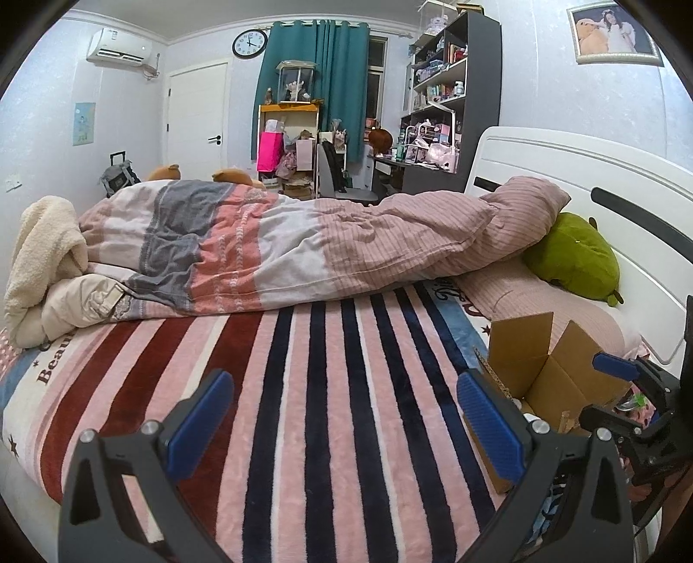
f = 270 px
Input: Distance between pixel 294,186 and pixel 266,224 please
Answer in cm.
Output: About 219.9 centimeters.
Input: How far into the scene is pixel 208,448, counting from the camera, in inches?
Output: 10.8 inches or so.
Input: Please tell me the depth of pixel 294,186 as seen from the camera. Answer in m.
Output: 2.555 meters, roughly.
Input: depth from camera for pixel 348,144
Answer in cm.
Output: Pixel 348,144 sits about 248.1 centimeters away.
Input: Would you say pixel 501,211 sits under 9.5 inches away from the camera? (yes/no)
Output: no
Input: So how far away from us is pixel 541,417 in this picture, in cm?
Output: Roughly 32.0 centimeters from the viewpoint.
